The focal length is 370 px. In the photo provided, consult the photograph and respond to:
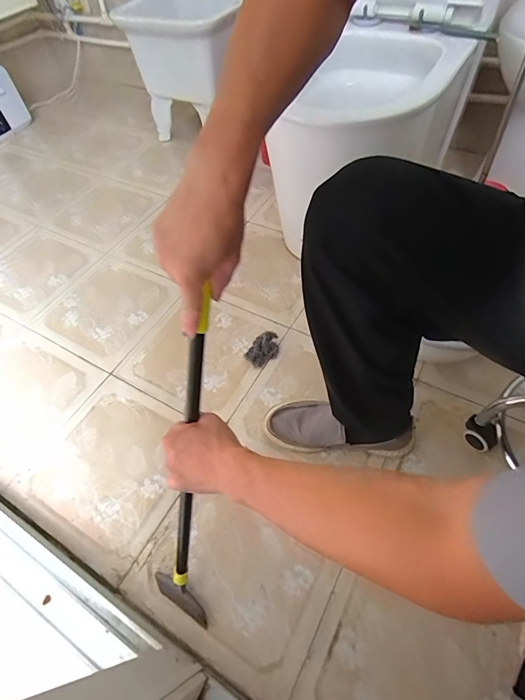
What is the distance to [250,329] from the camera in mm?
887

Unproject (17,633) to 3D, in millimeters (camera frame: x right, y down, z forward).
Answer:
(-375, 434, 567)

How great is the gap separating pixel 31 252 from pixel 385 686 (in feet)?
4.206

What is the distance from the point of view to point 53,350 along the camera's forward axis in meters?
0.879

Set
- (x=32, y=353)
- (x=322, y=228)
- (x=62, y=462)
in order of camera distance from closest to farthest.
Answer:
(x=322, y=228) < (x=62, y=462) < (x=32, y=353)

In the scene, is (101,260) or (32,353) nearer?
(32,353)

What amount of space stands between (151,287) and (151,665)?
77.2cm

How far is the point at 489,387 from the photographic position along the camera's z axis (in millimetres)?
732

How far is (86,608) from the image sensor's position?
0.548 m

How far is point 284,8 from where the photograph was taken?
0.296 meters

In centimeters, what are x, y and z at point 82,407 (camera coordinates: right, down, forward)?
(-38.5, 12.3, 79.2)

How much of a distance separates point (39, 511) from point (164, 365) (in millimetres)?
358

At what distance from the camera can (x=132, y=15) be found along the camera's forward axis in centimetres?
112.1

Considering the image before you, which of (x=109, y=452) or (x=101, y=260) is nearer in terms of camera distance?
(x=109, y=452)

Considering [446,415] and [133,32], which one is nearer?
[446,415]

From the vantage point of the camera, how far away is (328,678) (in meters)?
0.522

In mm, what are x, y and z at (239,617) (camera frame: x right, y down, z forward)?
(-35, 409, 567)

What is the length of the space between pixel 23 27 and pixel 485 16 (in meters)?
1.759

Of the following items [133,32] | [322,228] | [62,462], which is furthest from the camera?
[133,32]

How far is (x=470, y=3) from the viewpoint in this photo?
73.3cm

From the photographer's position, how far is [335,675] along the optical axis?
52.4 centimetres

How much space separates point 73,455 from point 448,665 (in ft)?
2.362

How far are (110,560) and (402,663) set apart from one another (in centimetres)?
47.5
